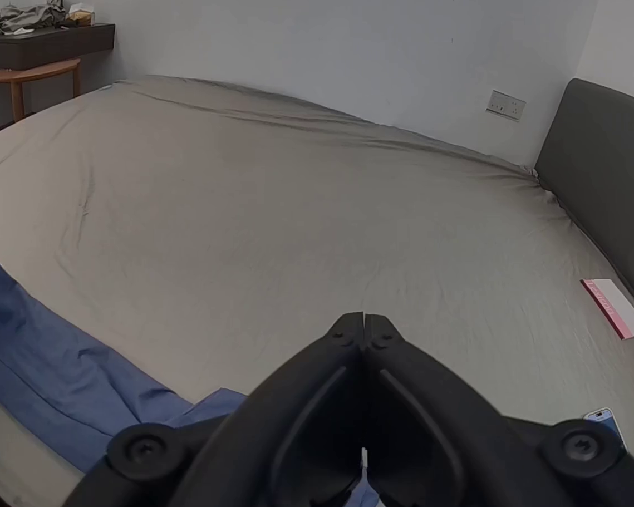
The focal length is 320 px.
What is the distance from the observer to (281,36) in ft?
3.673

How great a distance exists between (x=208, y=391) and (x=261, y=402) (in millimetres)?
334

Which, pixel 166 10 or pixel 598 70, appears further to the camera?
pixel 166 10

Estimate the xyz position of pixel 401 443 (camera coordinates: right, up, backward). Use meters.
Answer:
(0.021, -0.055, -0.078)

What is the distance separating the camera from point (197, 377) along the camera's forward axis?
14.35 inches

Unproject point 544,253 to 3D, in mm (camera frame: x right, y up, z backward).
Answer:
(601, -28, -708)

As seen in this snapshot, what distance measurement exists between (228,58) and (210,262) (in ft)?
3.758

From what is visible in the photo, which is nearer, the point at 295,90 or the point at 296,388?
the point at 296,388

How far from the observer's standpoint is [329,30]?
1071 millimetres

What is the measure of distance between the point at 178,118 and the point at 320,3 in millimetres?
737

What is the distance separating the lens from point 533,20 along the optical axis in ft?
2.780

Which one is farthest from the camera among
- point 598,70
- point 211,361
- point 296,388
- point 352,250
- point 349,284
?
point 598,70

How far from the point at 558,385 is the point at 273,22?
150.3 centimetres

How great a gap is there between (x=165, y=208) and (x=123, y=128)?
45.2cm

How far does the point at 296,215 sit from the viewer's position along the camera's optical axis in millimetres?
659

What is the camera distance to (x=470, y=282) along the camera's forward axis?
1.913 ft

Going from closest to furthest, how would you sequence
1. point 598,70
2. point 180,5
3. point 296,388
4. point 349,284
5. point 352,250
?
1. point 296,388
2. point 349,284
3. point 352,250
4. point 598,70
5. point 180,5

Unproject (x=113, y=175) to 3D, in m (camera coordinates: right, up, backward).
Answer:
(-0.475, 0.153, -0.629)

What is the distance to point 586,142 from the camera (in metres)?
0.848

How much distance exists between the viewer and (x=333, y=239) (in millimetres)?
620

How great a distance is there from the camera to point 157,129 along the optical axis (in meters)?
0.845

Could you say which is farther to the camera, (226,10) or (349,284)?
(226,10)

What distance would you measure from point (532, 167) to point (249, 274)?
1437 mm
